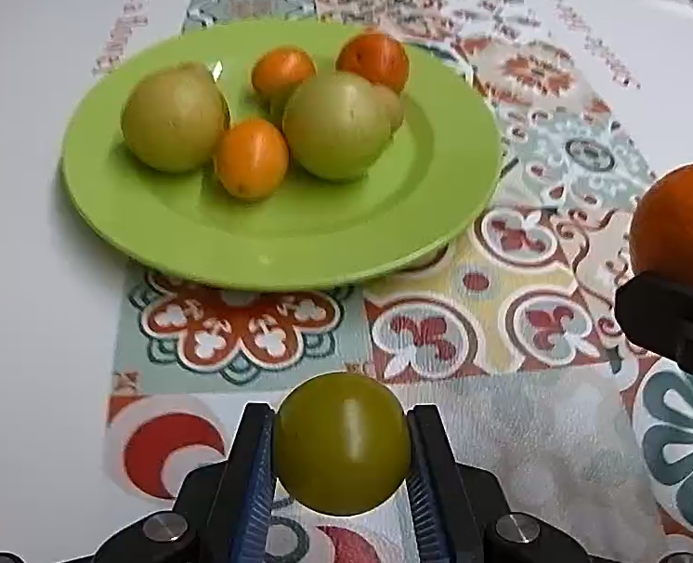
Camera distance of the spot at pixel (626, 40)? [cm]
Around 43.9 cm.
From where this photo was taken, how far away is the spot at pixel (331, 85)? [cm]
Estimated at 24.1 cm.
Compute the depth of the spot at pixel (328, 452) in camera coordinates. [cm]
Its depth is about 10.6 cm.
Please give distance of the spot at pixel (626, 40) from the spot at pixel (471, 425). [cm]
Around 41.5 cm, point to point.
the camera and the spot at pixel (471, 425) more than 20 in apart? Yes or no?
no
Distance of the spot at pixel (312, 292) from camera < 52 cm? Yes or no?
yes
